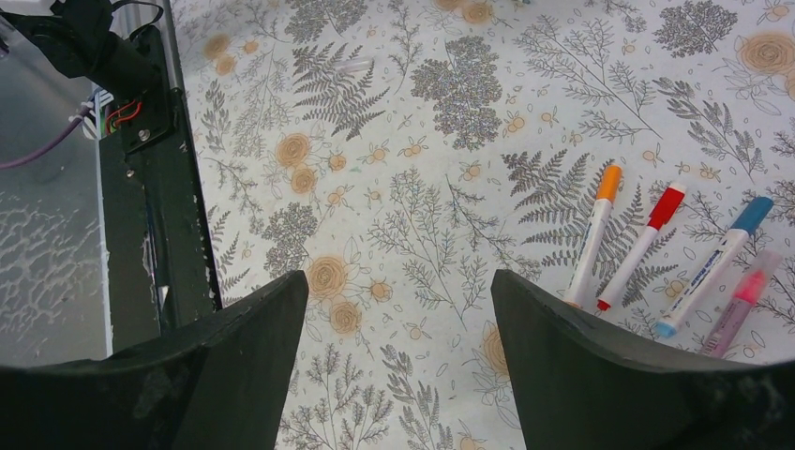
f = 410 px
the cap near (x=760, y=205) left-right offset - Right: 0.255 metres.
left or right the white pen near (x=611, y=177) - Right.
